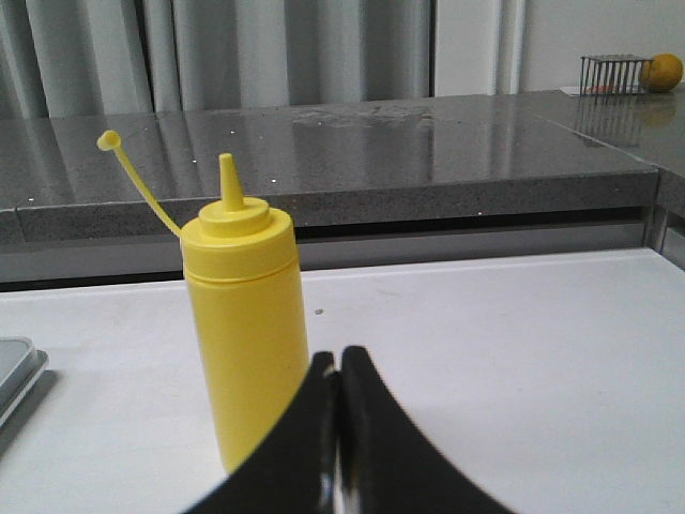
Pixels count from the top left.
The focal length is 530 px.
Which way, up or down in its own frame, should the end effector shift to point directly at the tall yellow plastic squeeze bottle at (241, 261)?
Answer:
Down.
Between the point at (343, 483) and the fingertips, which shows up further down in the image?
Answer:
The point at (343, 483).
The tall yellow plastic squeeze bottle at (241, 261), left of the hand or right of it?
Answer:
Left.
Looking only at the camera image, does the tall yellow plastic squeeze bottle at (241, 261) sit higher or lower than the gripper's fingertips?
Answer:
Higher.
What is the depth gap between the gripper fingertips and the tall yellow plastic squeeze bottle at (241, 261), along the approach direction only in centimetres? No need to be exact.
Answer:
15 centimeters.
